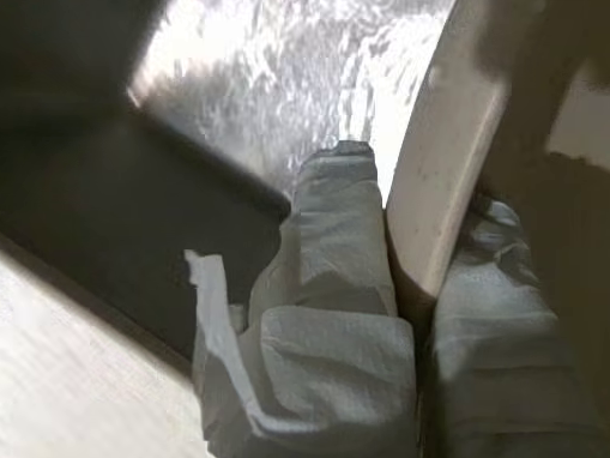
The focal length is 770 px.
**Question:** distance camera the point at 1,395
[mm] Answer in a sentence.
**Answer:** The point at 1,395 sits about 279 millimetres away.

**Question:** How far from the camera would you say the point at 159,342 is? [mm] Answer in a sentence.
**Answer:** It's 272 millimetres away.

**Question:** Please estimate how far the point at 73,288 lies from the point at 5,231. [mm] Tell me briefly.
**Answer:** approx 34 millimetres

